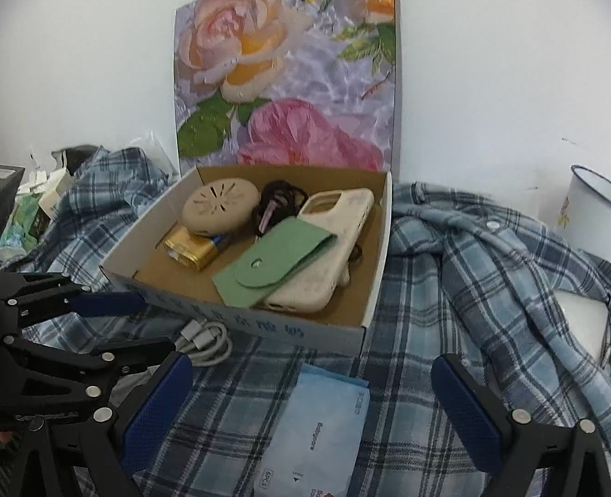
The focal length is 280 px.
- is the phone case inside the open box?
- Yes, the phone case is lying in the open box.
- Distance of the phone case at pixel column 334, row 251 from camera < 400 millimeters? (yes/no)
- Yes.
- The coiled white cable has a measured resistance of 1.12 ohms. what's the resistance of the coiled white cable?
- The coiled white cable's resistance is 1.12 ohms.
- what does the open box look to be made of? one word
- Cardboard
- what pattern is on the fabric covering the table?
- Blue and white plaid
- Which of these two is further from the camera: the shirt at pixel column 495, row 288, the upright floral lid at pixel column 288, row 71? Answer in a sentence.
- The upright floral lid is further away.
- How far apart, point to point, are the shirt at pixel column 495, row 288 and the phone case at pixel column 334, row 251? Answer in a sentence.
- I'd say 127 millimeters.
